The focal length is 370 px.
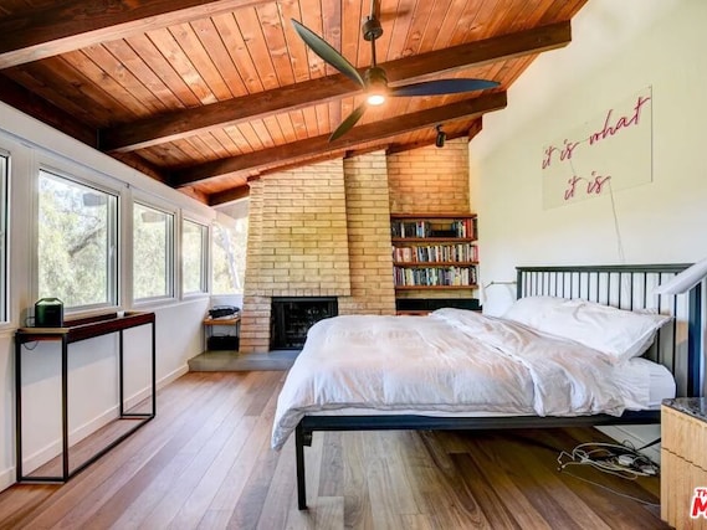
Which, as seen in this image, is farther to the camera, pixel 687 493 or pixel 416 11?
pixel 416 11

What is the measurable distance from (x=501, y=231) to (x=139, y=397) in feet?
13.4

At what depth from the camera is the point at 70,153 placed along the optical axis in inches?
98.4

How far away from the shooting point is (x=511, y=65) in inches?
138

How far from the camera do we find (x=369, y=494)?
6.35 feet

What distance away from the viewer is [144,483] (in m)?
2.07

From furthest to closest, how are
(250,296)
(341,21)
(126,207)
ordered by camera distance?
(250,296), (126,207), (341,21)

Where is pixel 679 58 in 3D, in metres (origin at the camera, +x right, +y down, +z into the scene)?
(1.80, -1.14, 2.04)

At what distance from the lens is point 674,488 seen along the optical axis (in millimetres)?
1534

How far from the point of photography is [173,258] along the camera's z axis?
4.18 metres

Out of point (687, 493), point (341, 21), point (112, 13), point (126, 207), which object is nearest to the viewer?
point (687, 493)

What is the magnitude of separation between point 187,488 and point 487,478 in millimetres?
1665

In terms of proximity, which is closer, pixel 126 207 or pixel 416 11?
pixel 416 11

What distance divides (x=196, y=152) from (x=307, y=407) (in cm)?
298

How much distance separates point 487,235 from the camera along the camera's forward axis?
463 centimetres

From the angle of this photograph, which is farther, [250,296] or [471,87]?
[250,296]

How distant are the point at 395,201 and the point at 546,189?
7.06 feet

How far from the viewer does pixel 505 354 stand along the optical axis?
2.07 metres

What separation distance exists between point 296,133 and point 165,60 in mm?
1658

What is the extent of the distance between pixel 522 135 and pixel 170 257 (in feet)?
13.1

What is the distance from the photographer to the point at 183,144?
11.4 ft

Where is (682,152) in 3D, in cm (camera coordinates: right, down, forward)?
(182, -62, 204)

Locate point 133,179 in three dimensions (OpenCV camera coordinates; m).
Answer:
(-1.96, -0.76, 3.28)
